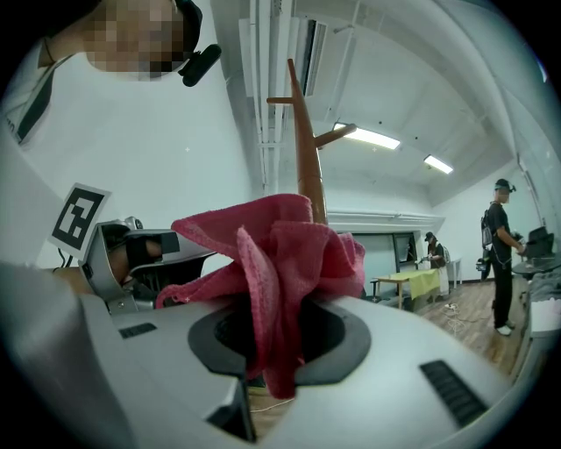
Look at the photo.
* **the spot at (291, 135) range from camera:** 2.2 m
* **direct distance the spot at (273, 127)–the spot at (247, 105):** 0.5 m
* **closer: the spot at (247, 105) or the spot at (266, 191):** the spot at (247, 105)
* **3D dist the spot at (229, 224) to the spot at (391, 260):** 4.4 m
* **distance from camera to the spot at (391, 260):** 3.0 m
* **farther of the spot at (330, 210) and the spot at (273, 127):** the spot at (330, 210)
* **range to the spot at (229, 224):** 0.1 m
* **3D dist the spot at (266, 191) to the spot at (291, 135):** 1.2 m
